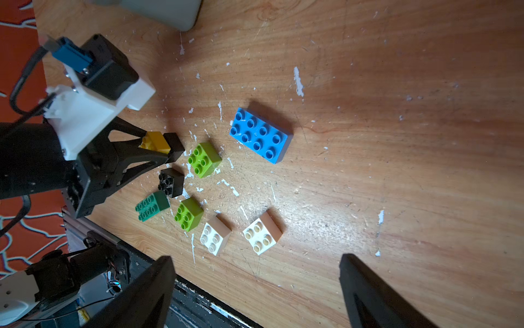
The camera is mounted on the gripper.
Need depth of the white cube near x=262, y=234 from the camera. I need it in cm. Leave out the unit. 20.7
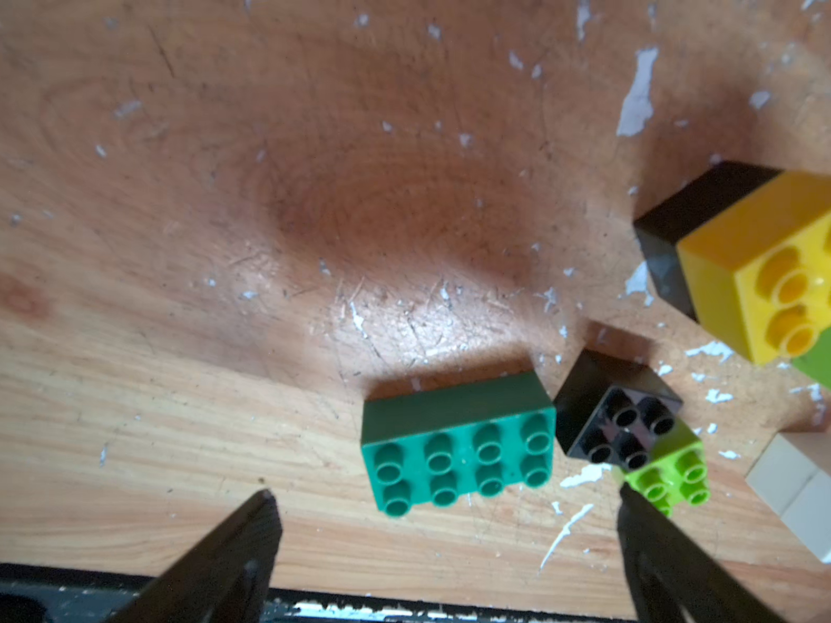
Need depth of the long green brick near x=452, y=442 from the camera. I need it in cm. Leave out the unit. 11.6
